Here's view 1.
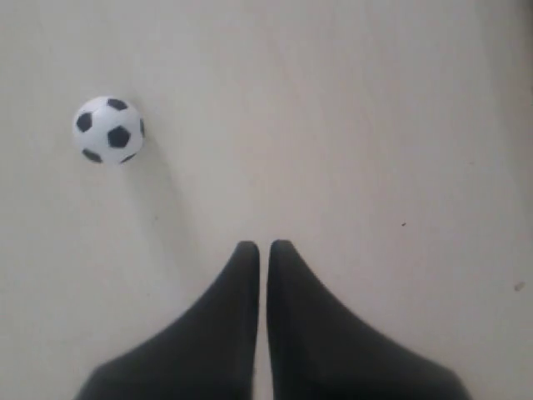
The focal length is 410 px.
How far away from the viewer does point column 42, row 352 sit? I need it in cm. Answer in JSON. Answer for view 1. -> {"result_cm": 31.6}
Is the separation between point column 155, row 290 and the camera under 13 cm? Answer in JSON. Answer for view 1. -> {"result": false}
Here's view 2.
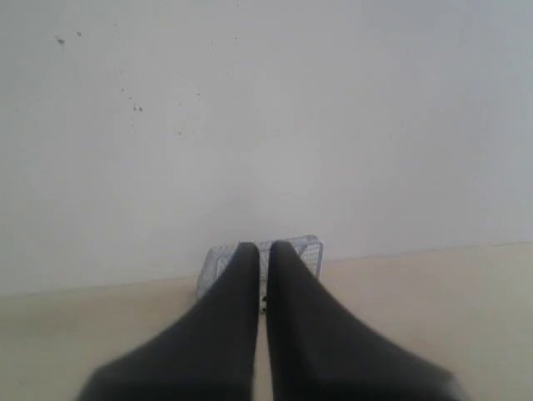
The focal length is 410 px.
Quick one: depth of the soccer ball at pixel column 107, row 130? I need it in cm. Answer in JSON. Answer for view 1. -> {"result_cm": 20.0}
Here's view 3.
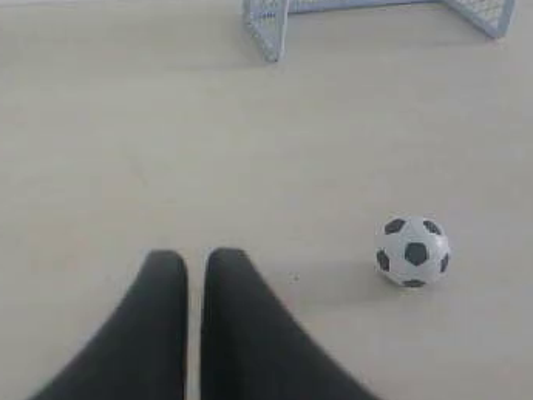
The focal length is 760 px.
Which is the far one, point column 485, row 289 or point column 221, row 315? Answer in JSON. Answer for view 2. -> {"result": "point column 485, row 289"}
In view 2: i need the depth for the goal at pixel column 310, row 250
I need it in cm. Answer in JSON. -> {"result_cm": 75.1}
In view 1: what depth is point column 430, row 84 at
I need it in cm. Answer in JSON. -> {"result_cm": 17.9}
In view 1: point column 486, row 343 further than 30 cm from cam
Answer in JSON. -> {"result": false}
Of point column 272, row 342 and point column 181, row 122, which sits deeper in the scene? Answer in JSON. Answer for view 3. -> {"result": "point column 181, row 122"}
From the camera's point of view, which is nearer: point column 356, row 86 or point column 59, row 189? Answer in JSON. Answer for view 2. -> {"result": "point column 59, row 189"}
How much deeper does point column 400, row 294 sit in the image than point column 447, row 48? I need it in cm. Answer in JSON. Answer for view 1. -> {"result_cm": 3.9}
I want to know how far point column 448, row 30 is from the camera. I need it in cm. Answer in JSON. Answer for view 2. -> {"result_cm": 75.5}
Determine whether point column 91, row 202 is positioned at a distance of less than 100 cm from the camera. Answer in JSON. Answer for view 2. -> {"result": true}
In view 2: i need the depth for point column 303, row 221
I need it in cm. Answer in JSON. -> {"result_cm": 82.0}
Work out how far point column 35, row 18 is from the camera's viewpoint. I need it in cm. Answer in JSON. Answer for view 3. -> {"result_cm": 61.3}
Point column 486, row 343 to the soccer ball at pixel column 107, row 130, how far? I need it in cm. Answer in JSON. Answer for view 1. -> {"result_cm": 21.4}
